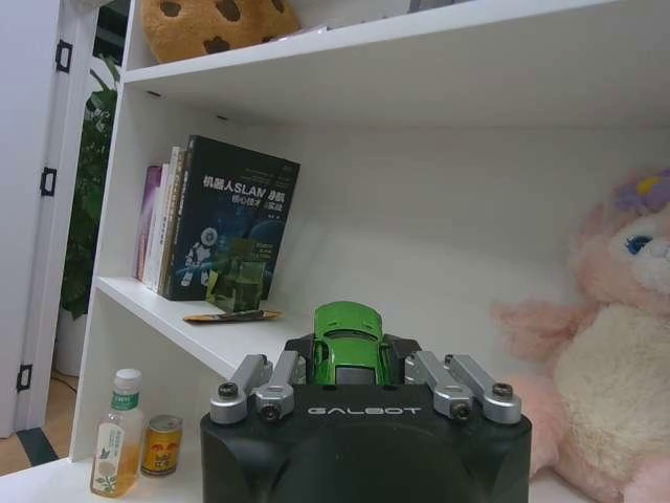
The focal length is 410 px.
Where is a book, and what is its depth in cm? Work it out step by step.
Pixel: (236, 194)
Opposite edges: (174, 215), (279, 240)
Span in the image = √((279 - 174)² + (240 - 215)²) = 108 px
Real span ≈ 18.9 cm
Depth = focal length · real span / span in the image = 410 · 18.9 / 108 = 71.7 cm
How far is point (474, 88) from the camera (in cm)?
39.3
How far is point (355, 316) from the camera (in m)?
0.22
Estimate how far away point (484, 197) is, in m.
0.51
